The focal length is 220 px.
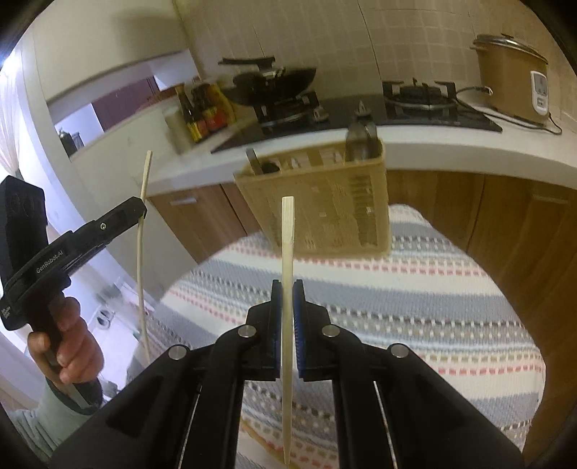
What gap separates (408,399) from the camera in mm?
44

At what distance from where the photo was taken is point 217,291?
351 mm

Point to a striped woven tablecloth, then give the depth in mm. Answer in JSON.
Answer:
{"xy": [415, 307], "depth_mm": 218}

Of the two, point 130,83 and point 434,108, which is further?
point 130,83

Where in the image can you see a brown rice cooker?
(512, 69)

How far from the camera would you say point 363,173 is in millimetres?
209

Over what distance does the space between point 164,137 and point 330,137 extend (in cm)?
72.8

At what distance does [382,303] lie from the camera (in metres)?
0.239

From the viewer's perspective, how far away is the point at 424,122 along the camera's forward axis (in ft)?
1.082

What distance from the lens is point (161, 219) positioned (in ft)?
2.566

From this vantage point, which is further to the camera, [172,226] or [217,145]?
[172,226]

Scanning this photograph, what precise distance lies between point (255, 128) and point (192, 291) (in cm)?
50.7

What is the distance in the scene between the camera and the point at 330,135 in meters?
0.393

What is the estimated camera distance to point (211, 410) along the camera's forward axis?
44 mm

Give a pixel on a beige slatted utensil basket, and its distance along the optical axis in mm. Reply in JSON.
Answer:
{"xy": [325, 209], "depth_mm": 260}

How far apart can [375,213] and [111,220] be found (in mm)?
263

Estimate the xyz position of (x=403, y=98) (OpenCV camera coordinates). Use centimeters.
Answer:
(31.4, -36.7, 45.6)

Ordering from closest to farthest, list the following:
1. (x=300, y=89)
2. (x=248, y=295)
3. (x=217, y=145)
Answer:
(x=248, y=295) < (x=300, y=89) < (x=217, y=145)

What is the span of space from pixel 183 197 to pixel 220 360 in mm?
667

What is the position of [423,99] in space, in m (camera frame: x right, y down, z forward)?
(0.349, -0.347, 0.409)
